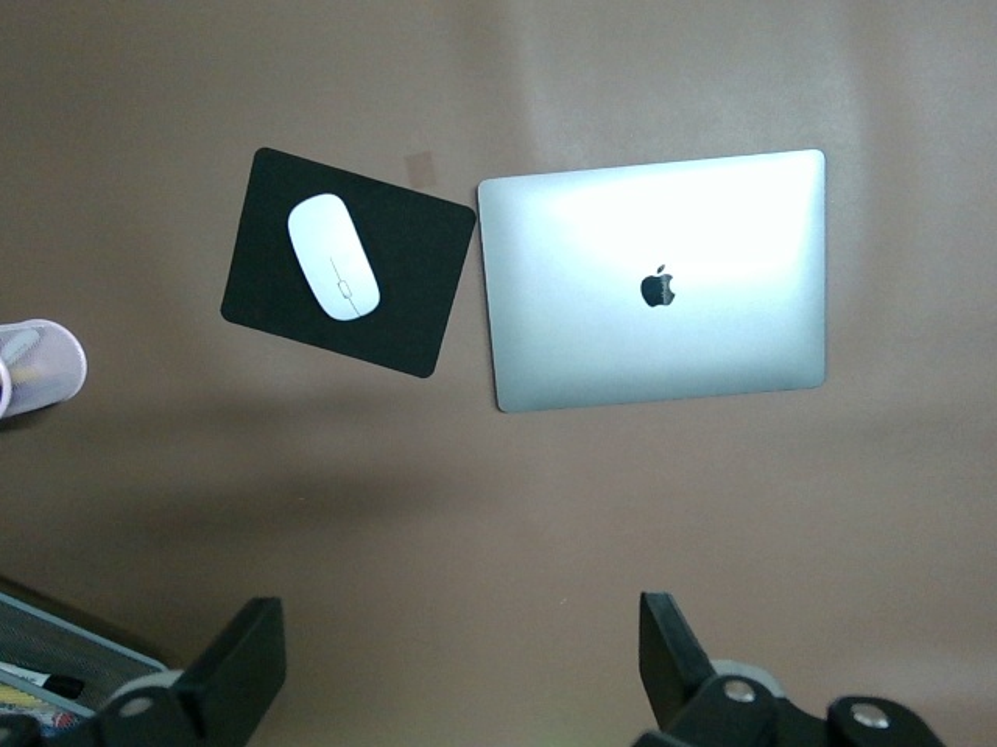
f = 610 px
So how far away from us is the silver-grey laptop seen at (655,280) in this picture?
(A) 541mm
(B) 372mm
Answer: (A) 541mm
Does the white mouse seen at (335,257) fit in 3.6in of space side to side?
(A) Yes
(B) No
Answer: (A) Yes
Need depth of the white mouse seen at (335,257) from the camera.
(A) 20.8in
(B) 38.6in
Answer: (A) 20.8in
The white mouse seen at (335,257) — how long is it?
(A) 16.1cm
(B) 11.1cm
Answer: (B) 11.1cm
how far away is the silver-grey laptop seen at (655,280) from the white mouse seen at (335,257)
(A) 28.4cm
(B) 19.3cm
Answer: (A) 28.4cm
